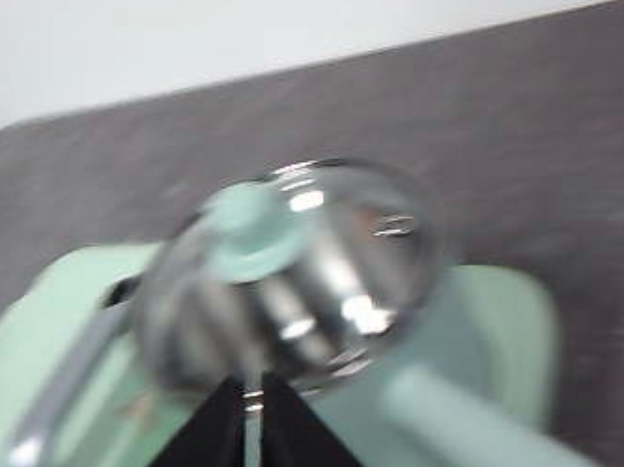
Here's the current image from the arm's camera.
For alignment with the lid at column 299, row 268, the direction of travel is right.
